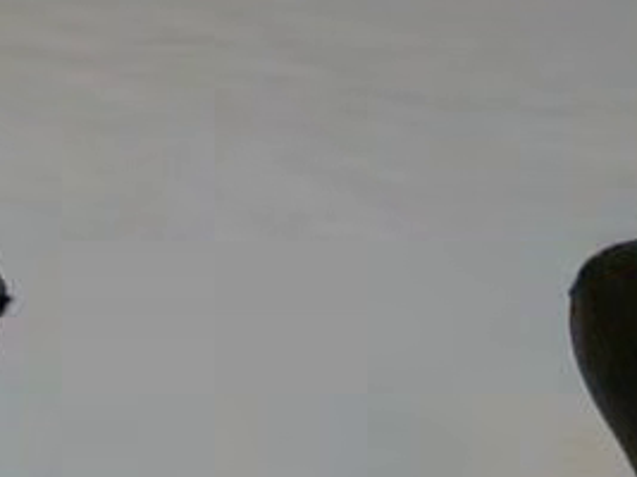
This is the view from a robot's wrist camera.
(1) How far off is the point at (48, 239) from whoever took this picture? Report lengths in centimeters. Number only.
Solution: 45.3
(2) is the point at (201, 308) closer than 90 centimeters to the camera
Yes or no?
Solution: Yes.
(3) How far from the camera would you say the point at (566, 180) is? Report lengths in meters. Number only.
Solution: 0.543
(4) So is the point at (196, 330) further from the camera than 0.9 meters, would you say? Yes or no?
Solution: No.
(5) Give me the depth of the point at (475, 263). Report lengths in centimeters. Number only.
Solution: 46.8
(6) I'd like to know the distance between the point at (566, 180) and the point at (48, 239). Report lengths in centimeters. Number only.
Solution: 27.8
